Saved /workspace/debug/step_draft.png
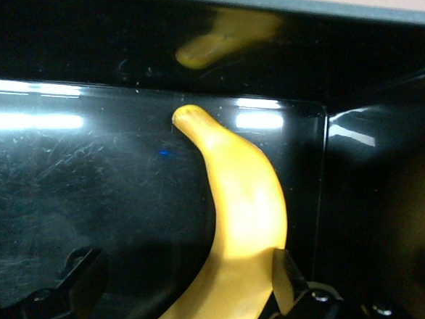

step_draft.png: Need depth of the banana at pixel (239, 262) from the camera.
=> about 14.9cm
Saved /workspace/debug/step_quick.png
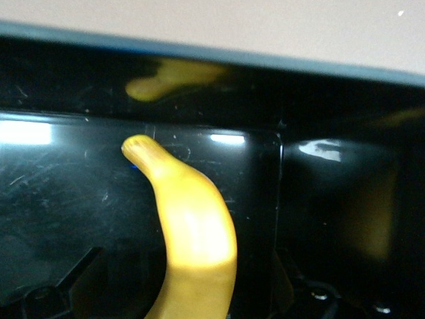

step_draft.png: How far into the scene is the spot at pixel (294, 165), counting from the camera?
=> about 18.2cm
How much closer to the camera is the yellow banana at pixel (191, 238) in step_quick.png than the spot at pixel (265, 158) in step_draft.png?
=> 2.4cm
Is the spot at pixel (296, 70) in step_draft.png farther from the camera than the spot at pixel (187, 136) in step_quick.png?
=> no
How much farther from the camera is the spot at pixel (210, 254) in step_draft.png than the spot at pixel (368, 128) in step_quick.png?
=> 4.0cm
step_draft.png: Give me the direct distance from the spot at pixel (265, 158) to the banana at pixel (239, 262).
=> about 5.8cm
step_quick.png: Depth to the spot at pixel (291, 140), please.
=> about 17.6cm
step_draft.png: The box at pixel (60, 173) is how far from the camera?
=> about 16.4cm
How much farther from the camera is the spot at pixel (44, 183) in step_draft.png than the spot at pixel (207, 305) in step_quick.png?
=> 2.9cm
